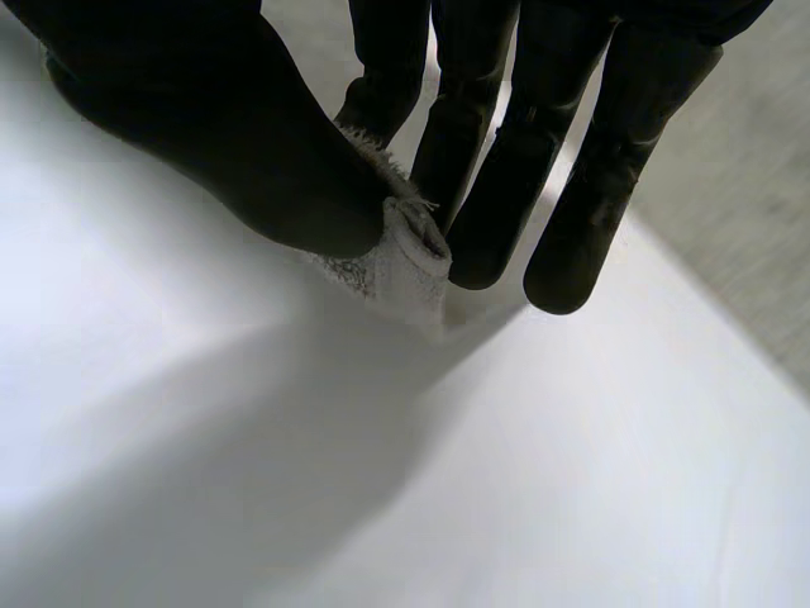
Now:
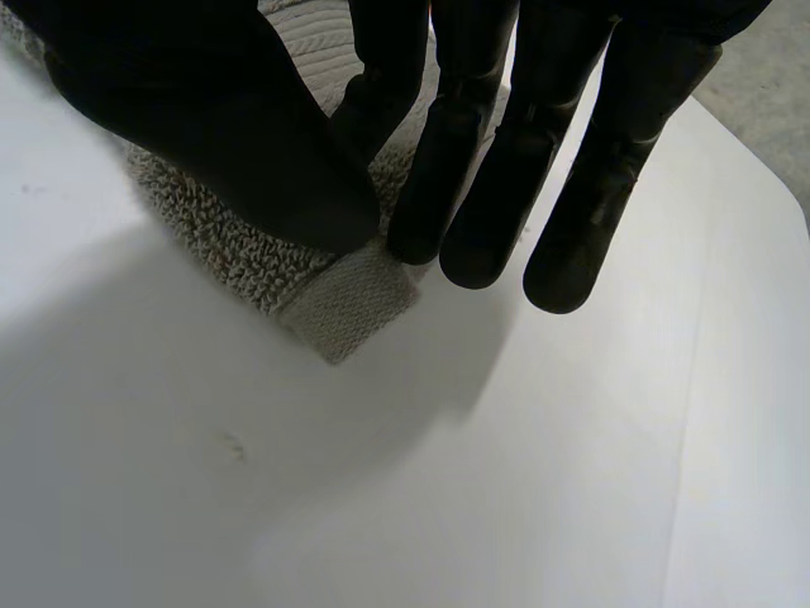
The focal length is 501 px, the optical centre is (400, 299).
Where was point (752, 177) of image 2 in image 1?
[796, 415]
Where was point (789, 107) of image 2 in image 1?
out of view
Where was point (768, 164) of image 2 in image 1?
out of view
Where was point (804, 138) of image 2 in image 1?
out of view
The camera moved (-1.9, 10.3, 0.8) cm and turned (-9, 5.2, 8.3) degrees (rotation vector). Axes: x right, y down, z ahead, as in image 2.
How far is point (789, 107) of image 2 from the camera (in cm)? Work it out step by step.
In image 1: out of view, so can't triangulate
Depth: about 54.0 cm
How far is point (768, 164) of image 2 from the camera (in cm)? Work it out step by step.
In image 1: out of view, so can't triangulate
Depth: about 57.3 cm
